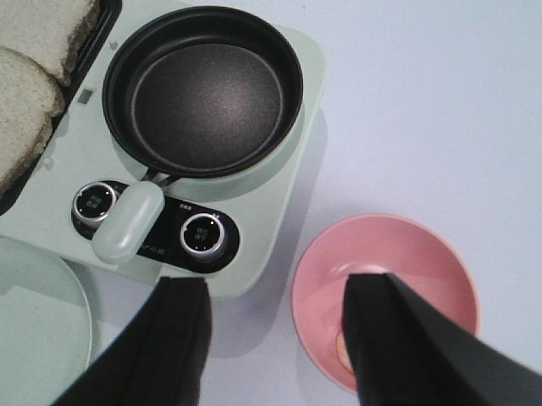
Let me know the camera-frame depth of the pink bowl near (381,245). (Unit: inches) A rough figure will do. 13 in
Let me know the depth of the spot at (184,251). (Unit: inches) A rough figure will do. 12 in
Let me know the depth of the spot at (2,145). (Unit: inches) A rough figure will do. 13 in
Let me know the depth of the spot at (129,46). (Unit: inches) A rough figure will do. 14 in
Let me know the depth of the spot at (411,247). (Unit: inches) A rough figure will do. 13 in
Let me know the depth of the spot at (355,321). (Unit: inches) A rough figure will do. 4 in
